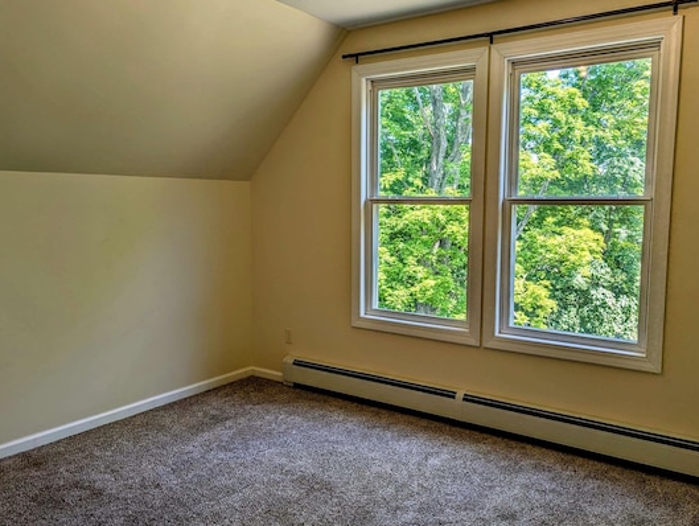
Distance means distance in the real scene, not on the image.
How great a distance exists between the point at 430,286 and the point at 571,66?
1.52 meters

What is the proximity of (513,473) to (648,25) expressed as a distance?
2.29 m

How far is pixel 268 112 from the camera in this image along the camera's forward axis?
385 centimetres

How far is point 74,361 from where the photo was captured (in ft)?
11.0

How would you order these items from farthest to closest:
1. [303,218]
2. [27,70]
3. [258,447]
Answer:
[303,218], [258,447], [27,70]

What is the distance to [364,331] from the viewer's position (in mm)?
3826

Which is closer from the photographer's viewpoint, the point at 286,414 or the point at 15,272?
the point at 15,272

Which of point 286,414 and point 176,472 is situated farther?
point 286,414

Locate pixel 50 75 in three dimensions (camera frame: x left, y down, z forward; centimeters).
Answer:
(140, -88, 271)

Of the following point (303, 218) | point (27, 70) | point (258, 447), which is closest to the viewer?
point (27, 70)

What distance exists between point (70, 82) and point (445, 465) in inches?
105

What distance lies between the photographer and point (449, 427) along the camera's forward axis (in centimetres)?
333

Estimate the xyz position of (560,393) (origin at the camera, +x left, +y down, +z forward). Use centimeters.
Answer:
(-118, 73, 305)

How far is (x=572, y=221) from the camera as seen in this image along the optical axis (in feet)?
9.90

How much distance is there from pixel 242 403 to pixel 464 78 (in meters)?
2.53

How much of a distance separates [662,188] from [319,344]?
95.9 inches

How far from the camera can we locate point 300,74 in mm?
3724

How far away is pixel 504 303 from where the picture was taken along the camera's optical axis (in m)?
3.25

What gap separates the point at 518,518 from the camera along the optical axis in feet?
7.69

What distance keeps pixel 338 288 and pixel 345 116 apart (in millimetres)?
1174

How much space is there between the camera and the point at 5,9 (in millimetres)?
2336

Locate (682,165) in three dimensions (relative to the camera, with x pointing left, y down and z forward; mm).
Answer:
(-1611, -470, 2625)

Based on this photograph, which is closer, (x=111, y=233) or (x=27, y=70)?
(x=27, y=70)
